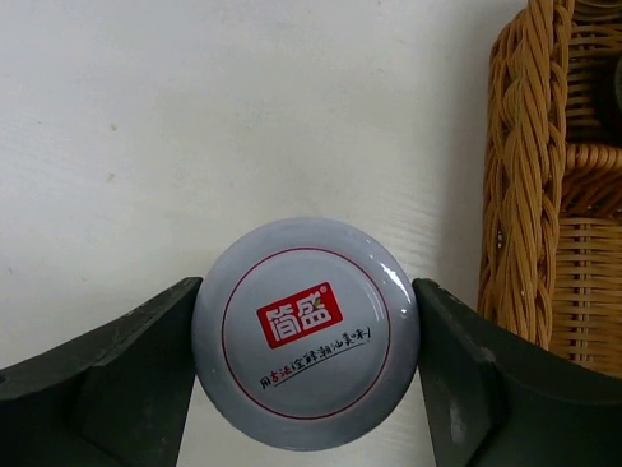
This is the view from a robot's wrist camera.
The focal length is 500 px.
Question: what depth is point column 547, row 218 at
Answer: 17 cm

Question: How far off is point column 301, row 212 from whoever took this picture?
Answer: 23 cm

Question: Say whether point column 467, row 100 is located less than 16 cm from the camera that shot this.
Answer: no

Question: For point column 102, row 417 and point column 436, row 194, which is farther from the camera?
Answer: point column 436, row 194

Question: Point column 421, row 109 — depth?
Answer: 24 cm

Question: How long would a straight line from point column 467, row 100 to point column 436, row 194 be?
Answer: 5 cm

